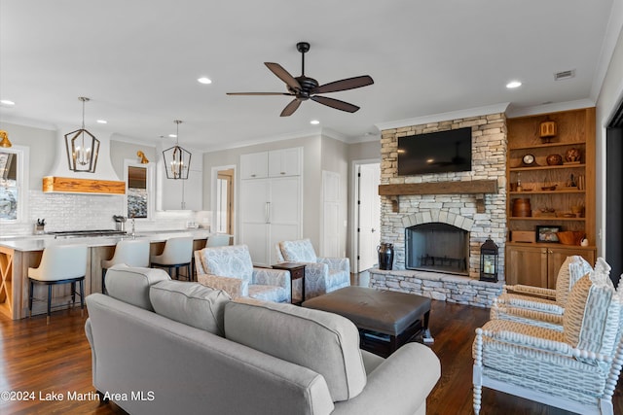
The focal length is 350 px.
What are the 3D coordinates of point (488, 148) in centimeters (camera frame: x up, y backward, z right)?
(84, -498, 250)

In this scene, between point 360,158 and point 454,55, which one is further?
point 360,158

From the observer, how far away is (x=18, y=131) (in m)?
5.88

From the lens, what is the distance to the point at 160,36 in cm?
304

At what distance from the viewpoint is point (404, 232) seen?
568 cm

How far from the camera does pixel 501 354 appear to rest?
2.25 m

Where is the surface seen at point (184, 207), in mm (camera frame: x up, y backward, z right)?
(0, -8023, -2899)

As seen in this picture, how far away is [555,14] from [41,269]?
543cm

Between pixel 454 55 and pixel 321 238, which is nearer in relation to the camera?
pixel 454 55

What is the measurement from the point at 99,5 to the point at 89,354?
9.34 feet

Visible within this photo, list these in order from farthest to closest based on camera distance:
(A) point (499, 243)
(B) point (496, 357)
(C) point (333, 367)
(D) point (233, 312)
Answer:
(A) point (499, 243) → (B) point (496, 357) → (D) point (233, 312) → (C) point (333, 367)

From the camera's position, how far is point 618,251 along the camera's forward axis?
3.60 m

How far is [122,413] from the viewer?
7.11 ft

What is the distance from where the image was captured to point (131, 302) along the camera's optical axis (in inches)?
81.4

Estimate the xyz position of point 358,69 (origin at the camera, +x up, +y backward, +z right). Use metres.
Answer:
(1.44, -3.67, 0.49)

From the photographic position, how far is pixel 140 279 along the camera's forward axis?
6.74ft

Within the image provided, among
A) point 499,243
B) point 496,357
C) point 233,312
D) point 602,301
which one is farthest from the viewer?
point 499,243

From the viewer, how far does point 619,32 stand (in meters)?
2.76

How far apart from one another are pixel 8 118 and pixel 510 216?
805 cm

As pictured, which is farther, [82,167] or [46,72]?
[82,167]

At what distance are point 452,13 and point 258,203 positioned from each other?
526 cm

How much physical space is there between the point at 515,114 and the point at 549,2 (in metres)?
2.92

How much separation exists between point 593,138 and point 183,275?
21.6 feet
